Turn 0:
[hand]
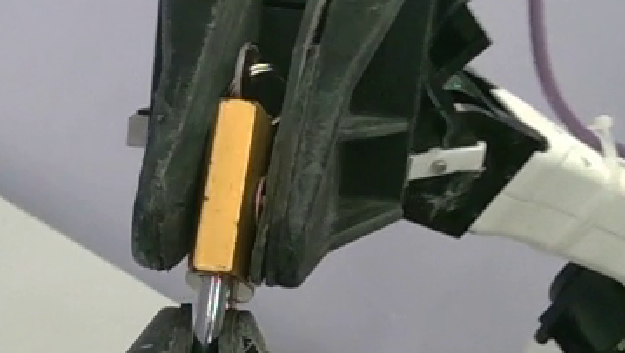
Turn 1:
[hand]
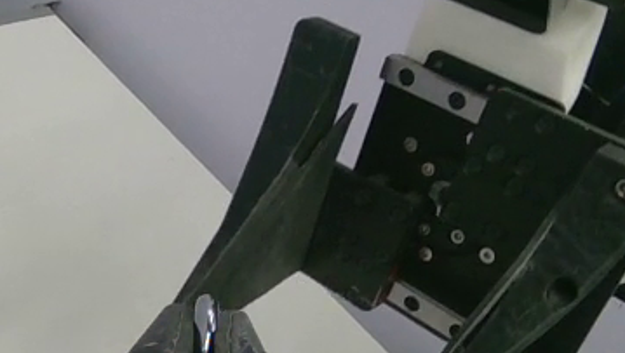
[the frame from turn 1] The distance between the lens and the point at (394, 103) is 0.278 m.
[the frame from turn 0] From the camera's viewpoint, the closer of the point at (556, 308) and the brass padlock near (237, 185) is the brass padlock near (237, 185).
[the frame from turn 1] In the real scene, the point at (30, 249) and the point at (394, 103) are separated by 0.497 m, point to point.
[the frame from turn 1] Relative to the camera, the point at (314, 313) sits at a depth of 0.863 m.
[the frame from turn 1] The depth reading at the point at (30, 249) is 0.672 m.
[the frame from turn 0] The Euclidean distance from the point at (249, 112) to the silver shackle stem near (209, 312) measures 0.036 m.
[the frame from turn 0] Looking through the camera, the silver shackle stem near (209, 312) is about 0.126 m away.
